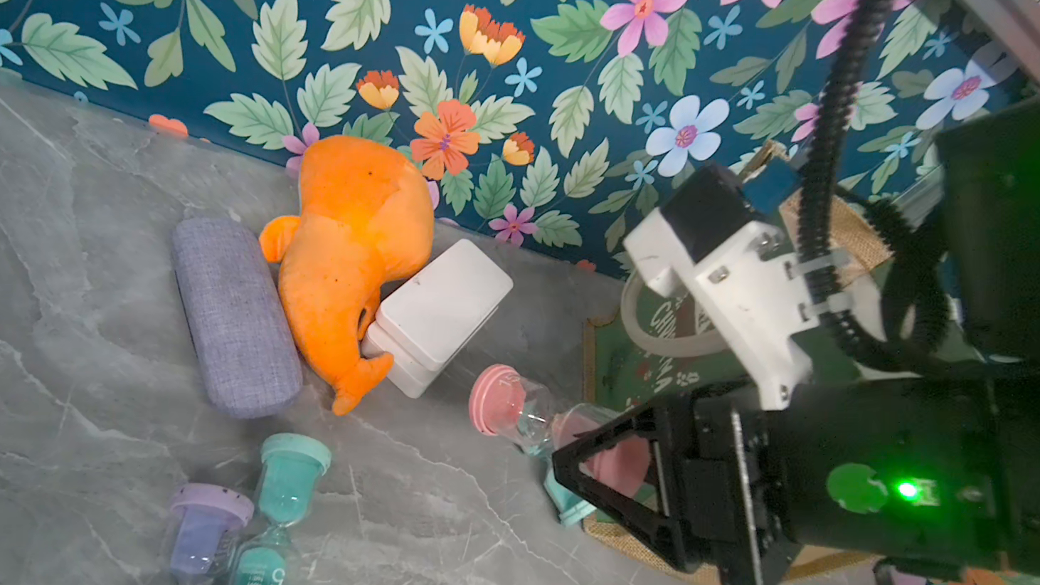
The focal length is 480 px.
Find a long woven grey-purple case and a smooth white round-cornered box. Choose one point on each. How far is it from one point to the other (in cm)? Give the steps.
Long woven grey-purple case: at (237, 317), depth ≈ 32.1 cm
Smooth white round-cornered box: at (439, 310), depth ≈ 39.0 cm
Gap across the image ≈ 13.1 cm
Depth gap = 39.0 - 32.1 = 6.9 cm
Distance = sqrt(gap across the image^2 + depth gap^2) = sqrt(13.1^2 + 6.9^2) = 14.8 cm
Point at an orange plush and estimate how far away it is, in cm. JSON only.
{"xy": [351, 258], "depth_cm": 36.1}
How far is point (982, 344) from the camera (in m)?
0.124
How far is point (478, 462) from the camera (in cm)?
39.7
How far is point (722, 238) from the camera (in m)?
0.178
